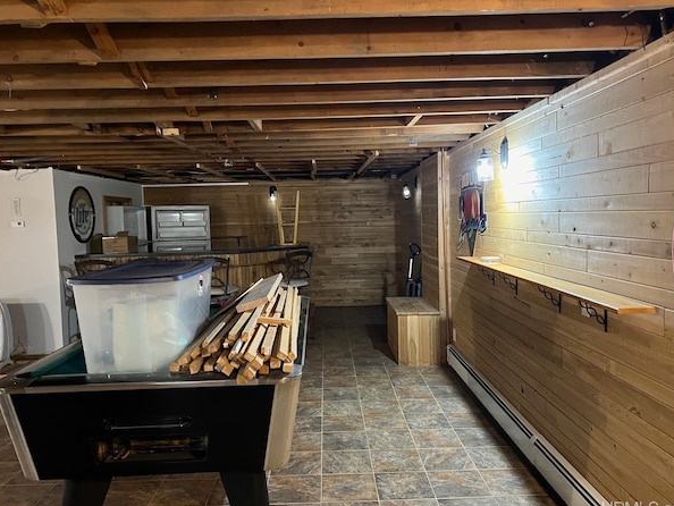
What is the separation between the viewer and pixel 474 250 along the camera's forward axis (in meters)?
3.91

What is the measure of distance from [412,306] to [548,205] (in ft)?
9.17

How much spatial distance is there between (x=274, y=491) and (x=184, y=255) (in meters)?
4.29

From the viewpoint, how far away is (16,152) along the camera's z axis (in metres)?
4.32

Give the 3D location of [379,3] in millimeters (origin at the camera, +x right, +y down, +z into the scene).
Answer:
(155, -906, 1569)

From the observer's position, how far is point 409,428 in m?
3.39

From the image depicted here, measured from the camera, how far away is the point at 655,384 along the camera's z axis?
176 cm

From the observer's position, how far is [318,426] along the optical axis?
3475 millimetres

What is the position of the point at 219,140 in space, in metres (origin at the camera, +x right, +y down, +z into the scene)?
(-1.04, -1.00, 3.81)

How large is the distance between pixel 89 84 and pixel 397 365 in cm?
388

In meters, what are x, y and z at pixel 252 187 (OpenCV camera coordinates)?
(-1.64, -1.27, 8.37)

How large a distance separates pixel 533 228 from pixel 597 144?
30.1 inches

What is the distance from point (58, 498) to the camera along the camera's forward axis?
105 inches

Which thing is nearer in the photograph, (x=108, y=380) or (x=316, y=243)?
(x=108, y=380)

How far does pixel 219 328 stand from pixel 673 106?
7.13ft

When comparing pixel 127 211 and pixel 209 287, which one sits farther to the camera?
pixel 127 211

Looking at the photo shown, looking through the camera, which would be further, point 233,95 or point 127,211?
point 127,211

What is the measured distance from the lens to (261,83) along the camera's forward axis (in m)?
2.25

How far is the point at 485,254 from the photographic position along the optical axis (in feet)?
12.0

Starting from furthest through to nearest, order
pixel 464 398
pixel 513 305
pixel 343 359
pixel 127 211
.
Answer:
pixel 127 211
pixel 343 359
pixel 464 398
pixel 513 305

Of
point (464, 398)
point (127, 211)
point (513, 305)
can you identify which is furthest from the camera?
point (127, 211)

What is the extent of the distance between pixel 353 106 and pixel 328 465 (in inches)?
97.9

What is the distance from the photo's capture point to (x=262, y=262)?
655 centimetres
